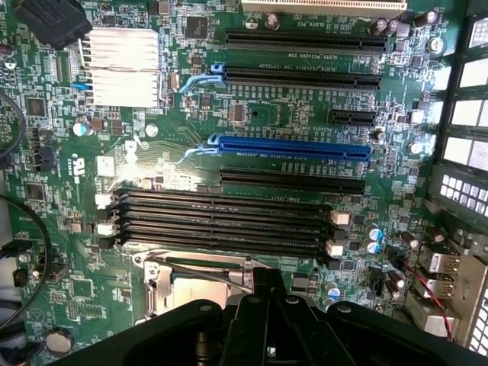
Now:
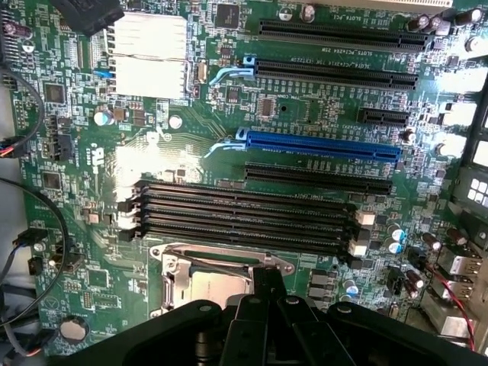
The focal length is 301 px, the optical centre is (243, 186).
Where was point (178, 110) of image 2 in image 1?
[153, 119]
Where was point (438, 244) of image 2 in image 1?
[415, 242]
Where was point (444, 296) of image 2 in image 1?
[425, 295]
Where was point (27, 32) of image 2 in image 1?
[8, 50]
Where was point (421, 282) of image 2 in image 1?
[402, 282]
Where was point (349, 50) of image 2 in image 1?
[315, 55]
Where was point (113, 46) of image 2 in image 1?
[89, 60]
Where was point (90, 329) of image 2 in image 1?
[76, 340]
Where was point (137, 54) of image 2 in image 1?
[112, 66]
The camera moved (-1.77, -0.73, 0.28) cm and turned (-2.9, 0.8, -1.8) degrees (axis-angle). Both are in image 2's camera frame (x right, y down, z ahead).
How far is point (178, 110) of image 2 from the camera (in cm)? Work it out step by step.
Match in image 1: (153, 119)
Lens distortion: small
Without the rotation = (153, 119) rotated by (2.9, -0.8, 1.8) degrees = (150, 100)
Parallax in x = 150 - 178 = -28 px
Pixels from centre = 150 - 243 = -93 px
Depth = (focal length * move right - pixels from centre * move ahead) / parallax = (301 * (-1.77) - (-93) * 0.28) / (-28) = (-532.77 - (-26.04)) / (-28) = -506.73 / (-28) = 18.1 cm
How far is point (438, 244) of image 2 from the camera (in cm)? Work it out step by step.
Match in image 1: (415, 242)
Lens distortion: small
Without the rotation = (415, 242) rotated by (2.9, -0.8, 1.8) degrees = (406, 231)
Parallax in x = 406 - 438 = -32 px
Pixels from centre = 406 - 243 = 163 px
Depth = (focal length * move right - pixels from centre * move ahead) / parallax = (301 * (-1.77) - 163 * 0.28) / (-32) = (-532.77 - 45.64) / (-32) = -578.41 / (-32) = 18.1 cm
